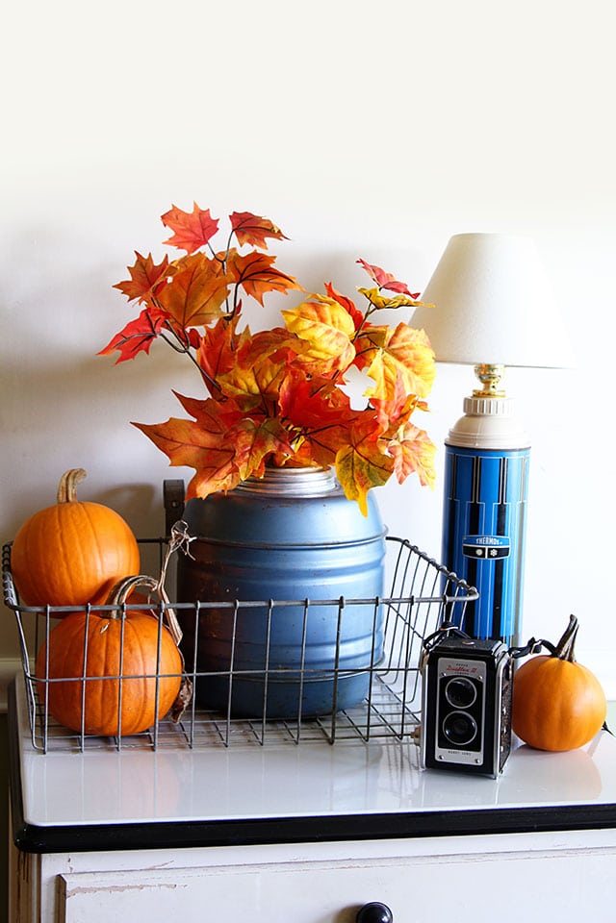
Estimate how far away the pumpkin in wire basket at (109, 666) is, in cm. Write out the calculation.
Edges: (127, 577), (127, 737)
True span: about 15.1 cm
Span in pixels = 737 - 577 = 160 px
Focal length: about 1050 px
Depth = focal length * true span / span in pixels = 1050 * 15.1 / 160 = 99.1 cm
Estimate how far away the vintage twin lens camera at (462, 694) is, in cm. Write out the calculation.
Edges: (454, 628), (448, 771)
True span: about 13.0 cm
Span in pixels = sqrt((454 - 448)^2 + (771 - 628)^2) = 143 px
Depth = focal length * true span / span in pixels = 1050 * 13.0 / 143 = 95.5 cm
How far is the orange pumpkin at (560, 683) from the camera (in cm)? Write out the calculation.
Edges: (571, 614), (570, 751)
True span: about 13.3 cm
Span in pixels = sqrt((571 - 570)^2 + (751 - 614)^2) = 137 px
Depth = focal length * true span / span in pixels = 1050 * 13.3 / 137 = 101.9 cm
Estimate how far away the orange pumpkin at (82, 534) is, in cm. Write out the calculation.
Edges: (17, 595), (117, 513)
True span: about 13.1 cm
Span in pixels = sqrt((117 - 17)^2 + (595 - 513)^2) = 129 px
Depth = focal length * true span / span in pixels = 1050 * 13.1 / 129 = 106.6 cm
